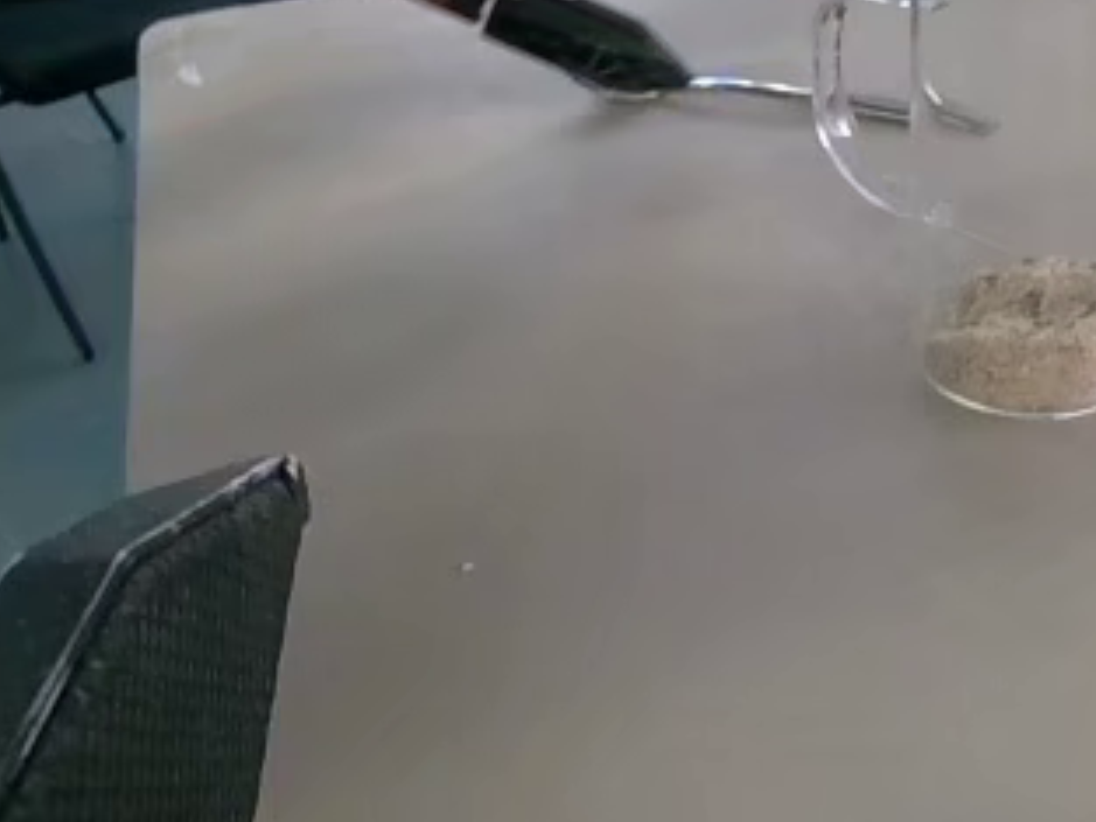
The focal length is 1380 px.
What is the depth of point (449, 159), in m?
0.485
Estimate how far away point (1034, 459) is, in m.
0.316
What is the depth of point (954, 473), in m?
0.316
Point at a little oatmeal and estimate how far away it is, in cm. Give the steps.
Location: (1045, 330)
Endpoints: (1038, 260), (1038, 417)
Size in pixels = 417 - 260 = 157 px
Physical size: about 3.8 cm
Distance from the camera = focal length * physical size / size in pixels = 1380 * 3.8 / 157 = 33.4 cm
